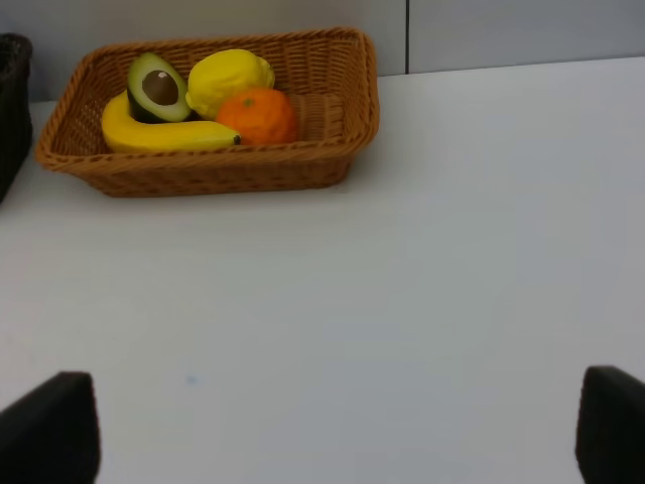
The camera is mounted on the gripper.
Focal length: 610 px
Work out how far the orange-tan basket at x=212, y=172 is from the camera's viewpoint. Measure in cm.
The camera is 52.8 centimeters from the orange-tan basket at x=212, y=172.
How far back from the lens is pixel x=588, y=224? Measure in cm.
Its depth is about 49.9 centimeters.
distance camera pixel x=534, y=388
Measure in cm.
It's about 40.6 centimeters away.
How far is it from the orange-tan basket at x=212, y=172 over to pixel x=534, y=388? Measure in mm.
It's about 309 millimeters.
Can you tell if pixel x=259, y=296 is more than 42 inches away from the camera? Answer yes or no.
No.
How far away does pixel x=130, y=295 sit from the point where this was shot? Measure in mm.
I'd estimate 500 millimeters.
